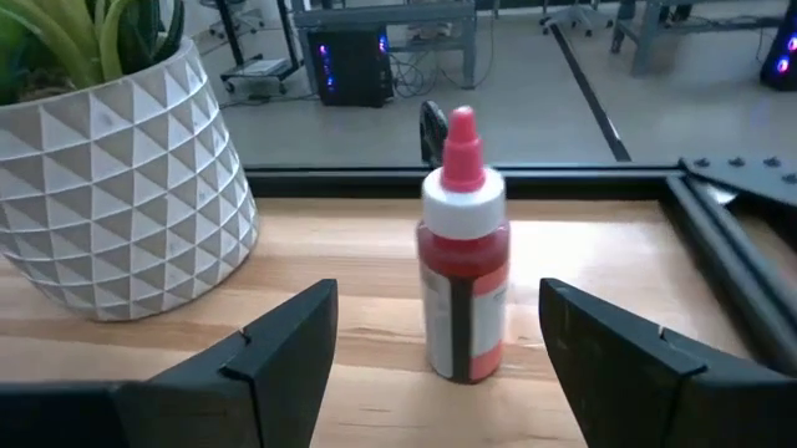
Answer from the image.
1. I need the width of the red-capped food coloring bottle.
3.2 cm or so.
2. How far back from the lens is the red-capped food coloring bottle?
Maybe 13.2 cm.
